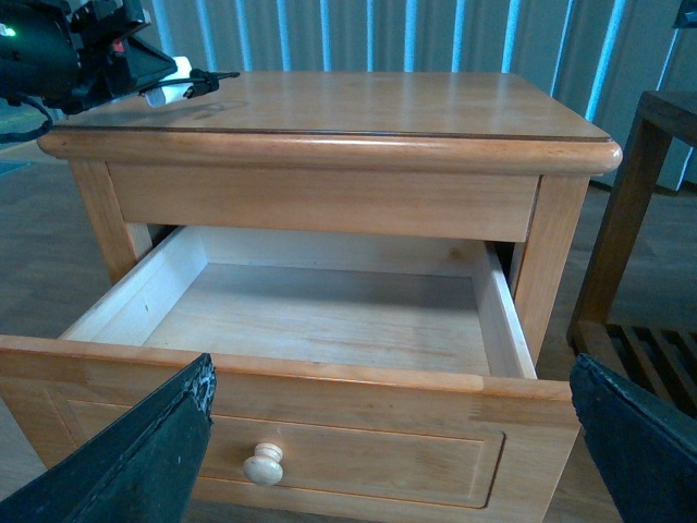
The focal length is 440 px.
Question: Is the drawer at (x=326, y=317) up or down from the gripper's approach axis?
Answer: down

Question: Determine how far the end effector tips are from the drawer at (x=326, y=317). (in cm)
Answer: 36.4 cm

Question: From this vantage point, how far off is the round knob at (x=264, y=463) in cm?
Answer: 26.5 cm

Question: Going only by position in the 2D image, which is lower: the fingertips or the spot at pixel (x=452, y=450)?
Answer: the spot at pixel (x=452, y=450)

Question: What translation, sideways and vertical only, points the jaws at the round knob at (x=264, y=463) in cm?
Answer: 6.0 cm to the left, then 16.7 cm down

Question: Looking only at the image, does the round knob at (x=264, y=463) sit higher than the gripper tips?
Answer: no

